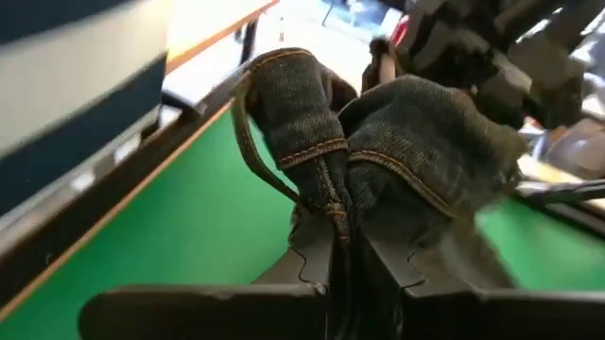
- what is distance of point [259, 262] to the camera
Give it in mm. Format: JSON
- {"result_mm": 301}
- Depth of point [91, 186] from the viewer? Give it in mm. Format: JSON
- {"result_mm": 294}
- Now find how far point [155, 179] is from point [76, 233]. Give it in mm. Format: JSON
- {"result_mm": 90}
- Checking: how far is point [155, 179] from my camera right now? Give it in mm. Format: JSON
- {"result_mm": 334}
